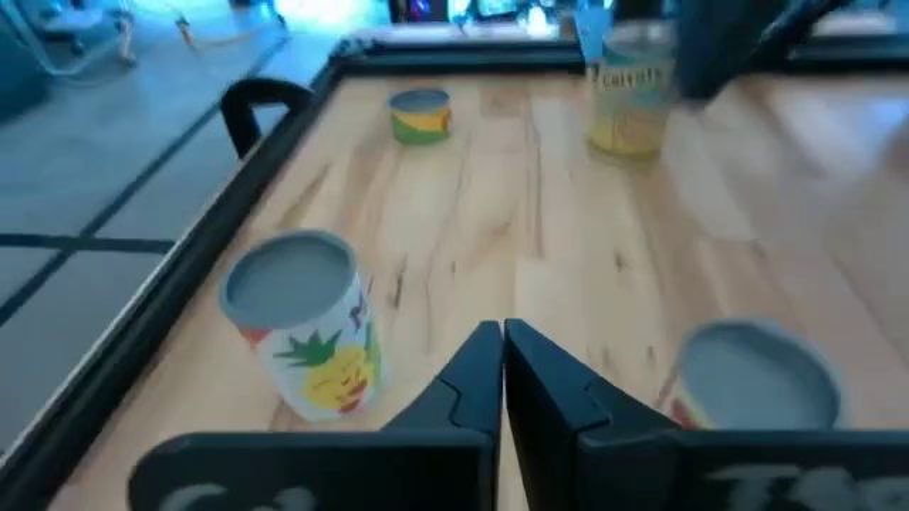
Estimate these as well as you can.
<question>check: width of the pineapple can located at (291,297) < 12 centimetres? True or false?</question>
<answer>True</answer>
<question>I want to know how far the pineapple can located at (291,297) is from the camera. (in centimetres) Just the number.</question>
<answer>21.5</answer>
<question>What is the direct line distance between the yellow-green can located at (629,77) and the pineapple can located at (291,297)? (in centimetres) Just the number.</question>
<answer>30.5</answer>
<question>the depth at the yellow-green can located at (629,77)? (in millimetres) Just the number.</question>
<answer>362</answer>
